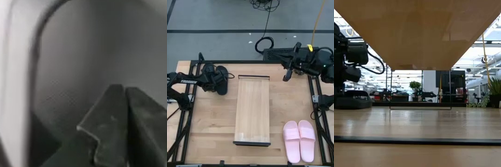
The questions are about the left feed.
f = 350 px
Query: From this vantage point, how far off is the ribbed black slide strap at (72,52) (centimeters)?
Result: About 13.8 cm.
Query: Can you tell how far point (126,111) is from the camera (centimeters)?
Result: About 8.8 cm.
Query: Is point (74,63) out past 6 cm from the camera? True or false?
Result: True.
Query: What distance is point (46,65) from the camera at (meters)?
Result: About 0.140 m.
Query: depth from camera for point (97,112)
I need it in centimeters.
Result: About 8.6 cm.
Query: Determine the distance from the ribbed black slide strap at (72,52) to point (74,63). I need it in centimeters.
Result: About 0.4 cm.
